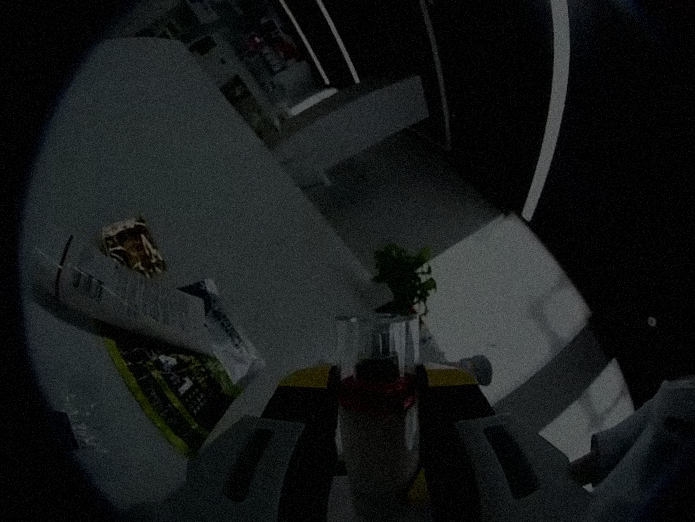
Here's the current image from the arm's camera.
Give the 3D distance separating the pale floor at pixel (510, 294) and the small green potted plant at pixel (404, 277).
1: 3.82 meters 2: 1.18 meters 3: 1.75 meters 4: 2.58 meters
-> 3
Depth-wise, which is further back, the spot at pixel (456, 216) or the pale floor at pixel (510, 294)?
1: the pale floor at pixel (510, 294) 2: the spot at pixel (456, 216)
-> 2
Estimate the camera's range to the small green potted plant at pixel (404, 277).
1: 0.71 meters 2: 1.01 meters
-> 2
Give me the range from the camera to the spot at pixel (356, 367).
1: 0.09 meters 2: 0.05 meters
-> 1
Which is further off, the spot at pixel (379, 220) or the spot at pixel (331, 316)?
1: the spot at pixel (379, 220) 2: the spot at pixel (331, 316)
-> 1
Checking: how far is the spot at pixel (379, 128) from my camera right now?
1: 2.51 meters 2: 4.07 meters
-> 1
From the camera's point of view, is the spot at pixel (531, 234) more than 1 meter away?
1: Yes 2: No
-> 1
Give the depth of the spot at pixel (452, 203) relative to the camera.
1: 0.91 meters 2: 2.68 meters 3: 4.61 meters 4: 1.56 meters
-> 2
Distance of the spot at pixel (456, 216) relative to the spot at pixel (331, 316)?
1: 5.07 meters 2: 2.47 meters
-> 2
